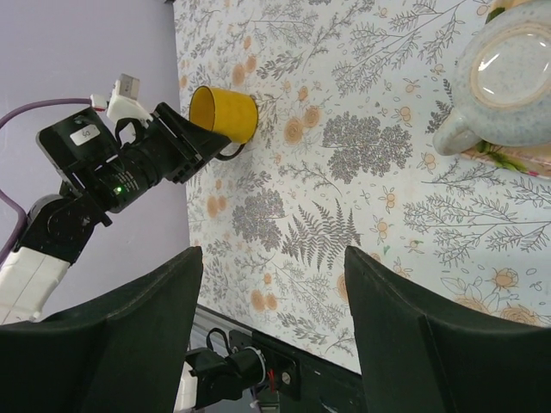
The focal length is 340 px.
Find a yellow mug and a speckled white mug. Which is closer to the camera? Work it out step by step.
Yellow mug: pixel (226, 112), depth ≈ 51.8 cm
Speckled white mug: pixel (502, 79), depth ≈ 21.8 cm
Depths: 21.8 < 51.8
Closer: speckled white mug
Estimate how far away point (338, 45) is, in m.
0.43
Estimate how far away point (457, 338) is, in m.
0.06
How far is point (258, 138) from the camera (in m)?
0.57
